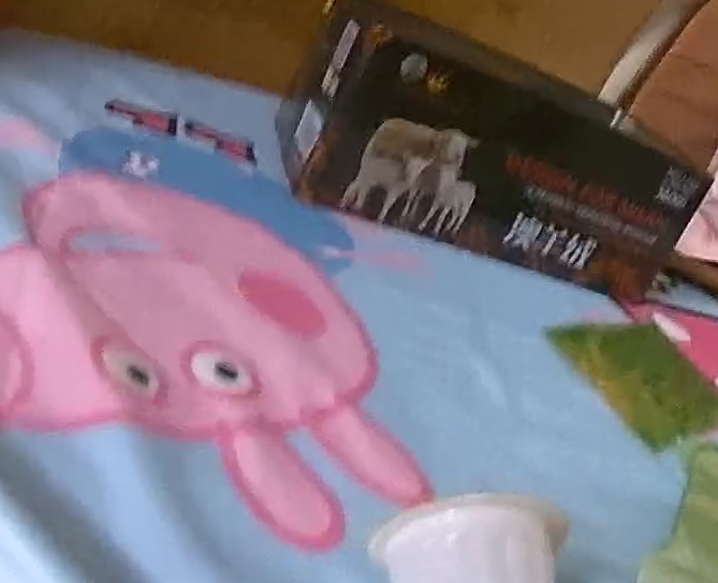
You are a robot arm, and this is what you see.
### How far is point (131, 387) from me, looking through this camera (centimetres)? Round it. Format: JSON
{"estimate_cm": 20}

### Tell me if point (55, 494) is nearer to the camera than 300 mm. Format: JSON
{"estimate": true}

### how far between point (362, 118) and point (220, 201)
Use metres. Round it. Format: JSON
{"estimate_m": 0.07}

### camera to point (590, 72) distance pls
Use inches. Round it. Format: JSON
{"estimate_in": 22}

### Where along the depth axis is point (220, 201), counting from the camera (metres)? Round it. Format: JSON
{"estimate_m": 0.32}

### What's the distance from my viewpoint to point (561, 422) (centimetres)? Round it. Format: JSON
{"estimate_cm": 28}

